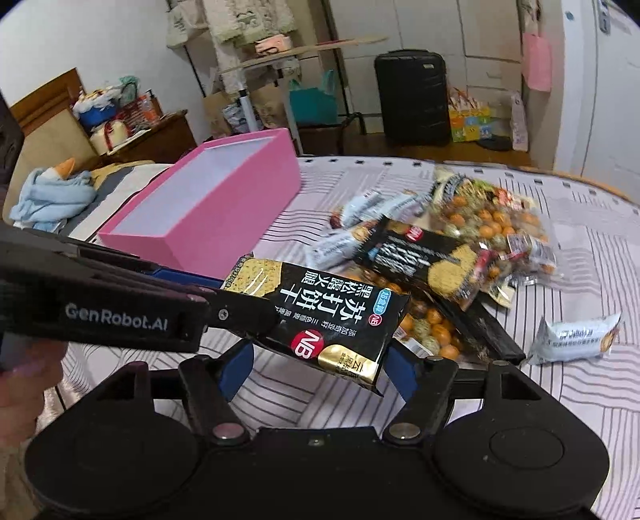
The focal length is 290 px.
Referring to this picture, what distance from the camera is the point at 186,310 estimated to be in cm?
8.6

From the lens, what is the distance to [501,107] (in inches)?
49.85

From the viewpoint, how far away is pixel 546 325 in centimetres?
18.6

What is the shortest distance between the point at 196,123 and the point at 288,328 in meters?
2.069

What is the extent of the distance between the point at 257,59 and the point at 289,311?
1077 mm

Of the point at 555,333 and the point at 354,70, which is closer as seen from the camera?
the point at 555,333

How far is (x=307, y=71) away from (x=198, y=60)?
2.494 feet

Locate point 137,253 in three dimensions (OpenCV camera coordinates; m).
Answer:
(-0.227, -0.031, 0.333)

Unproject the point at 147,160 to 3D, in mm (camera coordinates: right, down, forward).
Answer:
(-761, -531, 1129)

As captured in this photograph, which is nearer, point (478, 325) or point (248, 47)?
point (478, 325)

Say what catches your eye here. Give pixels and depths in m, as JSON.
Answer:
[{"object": "lifted cracker pack", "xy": [328, 316], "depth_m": 0.147}, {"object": "box", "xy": [208, 208], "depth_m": 0.328}]

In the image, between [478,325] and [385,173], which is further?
[385,173]

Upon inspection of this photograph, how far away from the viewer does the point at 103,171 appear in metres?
1.010

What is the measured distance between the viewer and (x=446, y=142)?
4.678 feet

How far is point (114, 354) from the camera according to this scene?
328mm

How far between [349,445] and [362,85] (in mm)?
1850

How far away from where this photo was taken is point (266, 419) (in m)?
0.235

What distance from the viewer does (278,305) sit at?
16.0 centimetres
